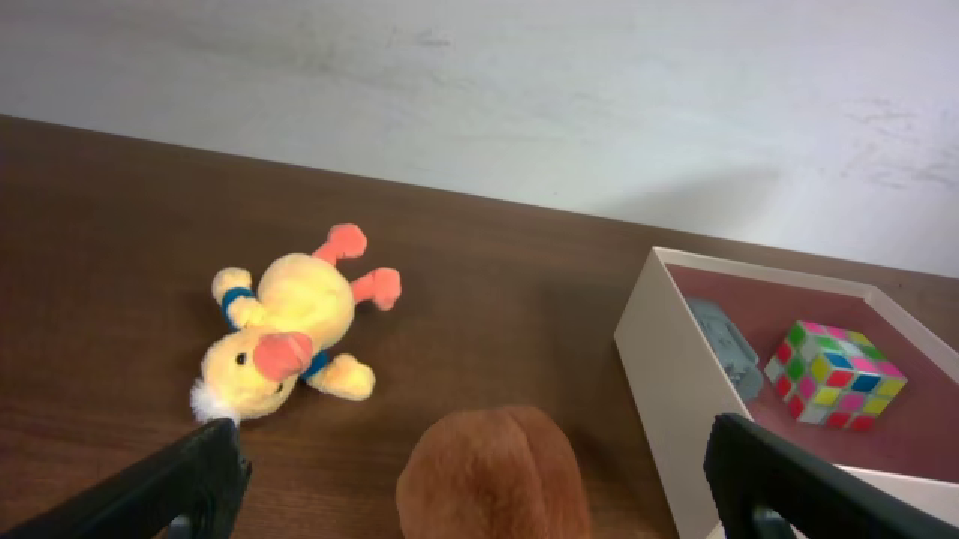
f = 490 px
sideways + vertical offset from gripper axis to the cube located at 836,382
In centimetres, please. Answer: 25.5 cm to the right; 15.2 cm down.
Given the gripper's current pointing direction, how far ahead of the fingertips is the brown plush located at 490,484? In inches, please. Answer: ~2.4 in.
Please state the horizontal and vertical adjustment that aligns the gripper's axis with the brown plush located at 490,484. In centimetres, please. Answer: 0.4 cm to the right; 8.4 cm down.
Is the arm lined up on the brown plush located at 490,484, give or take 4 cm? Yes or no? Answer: No.
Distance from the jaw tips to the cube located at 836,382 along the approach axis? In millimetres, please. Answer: ~205 mm.
